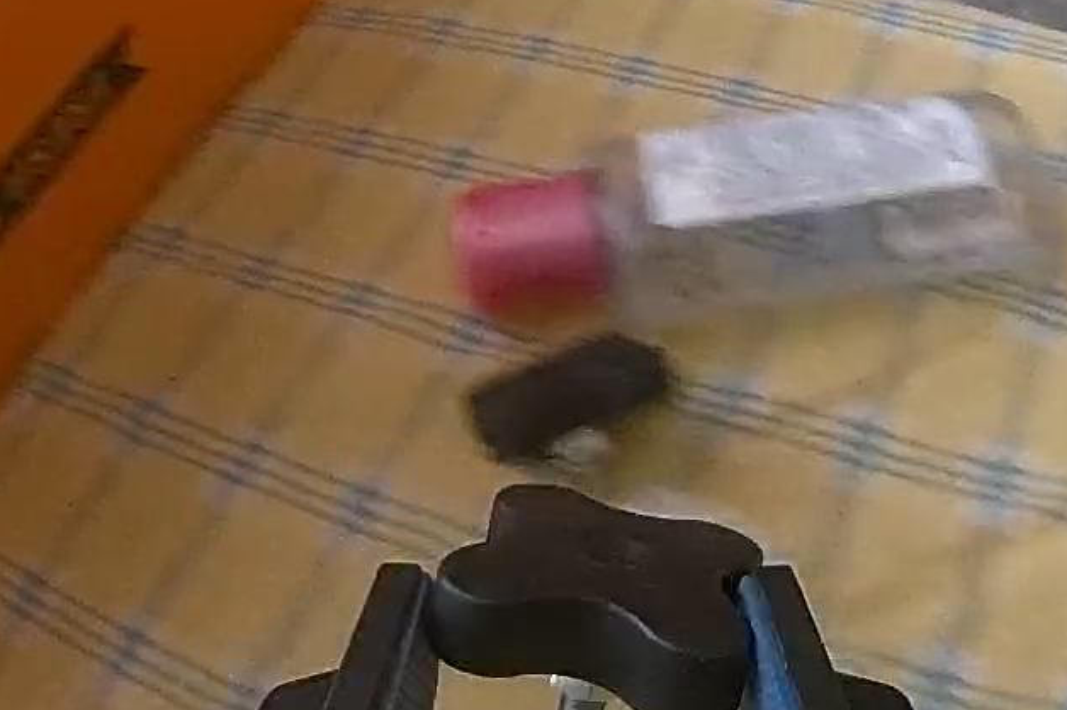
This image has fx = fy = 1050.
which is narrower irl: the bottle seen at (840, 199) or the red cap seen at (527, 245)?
red cap

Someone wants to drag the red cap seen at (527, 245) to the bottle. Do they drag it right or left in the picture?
right

